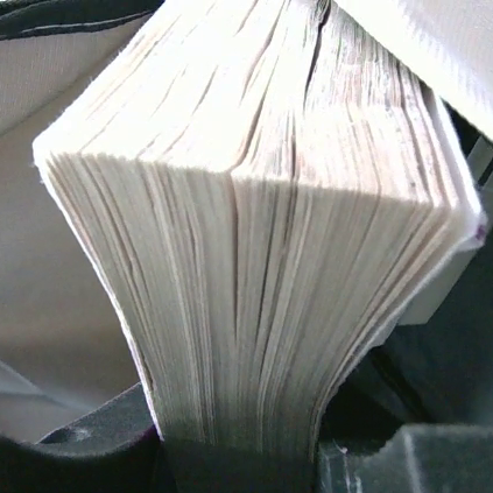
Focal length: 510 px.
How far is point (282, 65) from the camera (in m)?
0.077
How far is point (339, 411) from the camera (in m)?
0.084
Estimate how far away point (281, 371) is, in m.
0.070
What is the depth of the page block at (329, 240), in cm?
6.6
